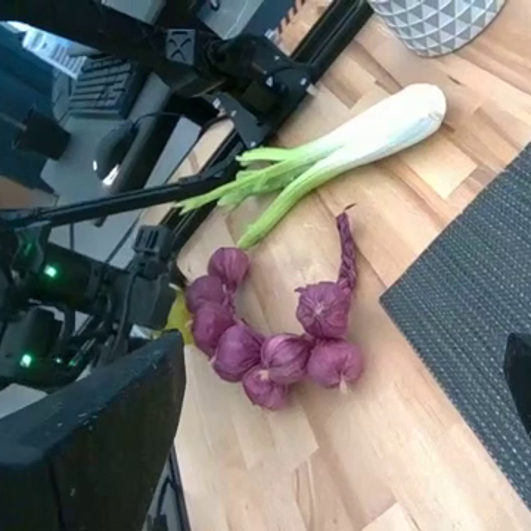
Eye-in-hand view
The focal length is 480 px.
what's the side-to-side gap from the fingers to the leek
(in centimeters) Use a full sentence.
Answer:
Seen from the wrist camera, the leek is offset from the fingertips by 7.8 centimeters right.
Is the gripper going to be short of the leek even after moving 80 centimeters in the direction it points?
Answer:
no
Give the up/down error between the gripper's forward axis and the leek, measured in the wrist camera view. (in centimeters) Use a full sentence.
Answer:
In the tool frame, the up-or-down offset from the tool line to the leek is 2.9 centimeters up.
